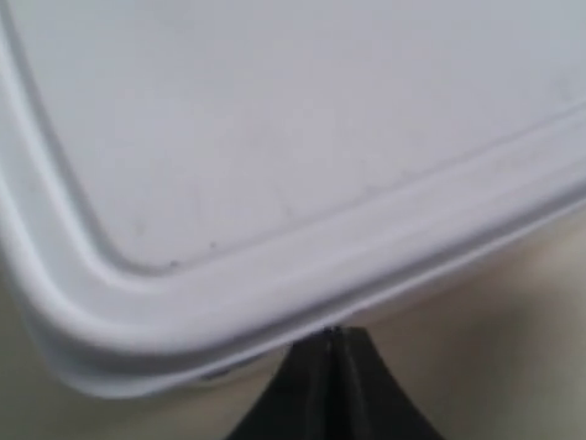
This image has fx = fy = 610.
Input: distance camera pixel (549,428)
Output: About 14.9 centimeters
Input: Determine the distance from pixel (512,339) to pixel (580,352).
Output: About 1.8 centimeters
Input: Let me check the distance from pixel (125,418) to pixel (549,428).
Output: About 10.3 centimeters
